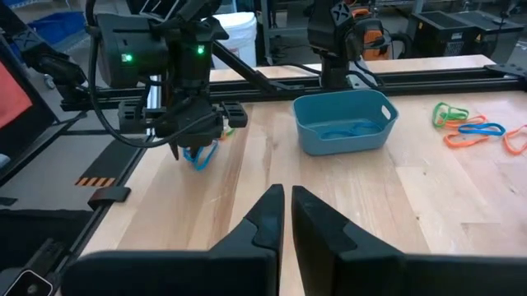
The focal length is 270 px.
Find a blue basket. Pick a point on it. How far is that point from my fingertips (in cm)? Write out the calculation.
Where the fingertips would meet: pixel (290, 194), depth ≈ 10.9 cm
Blue basket: pixel (344, 118), depth ≈ 48.5 cm
Forward = object depth − fingertip depth = 48.5 − 10.9 = 37.6 cm
Right of the fingertips ≈ 13.5 cm
Down from the fingertips ≈ -7.3 cm
Straight-line distance = √(forward² + right² + down²) = √(37.6² + 13.5² + (-7.3)²) = 40.6 cm
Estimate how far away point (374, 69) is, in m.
0.64
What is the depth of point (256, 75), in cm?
54.8
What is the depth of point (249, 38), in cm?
210.2
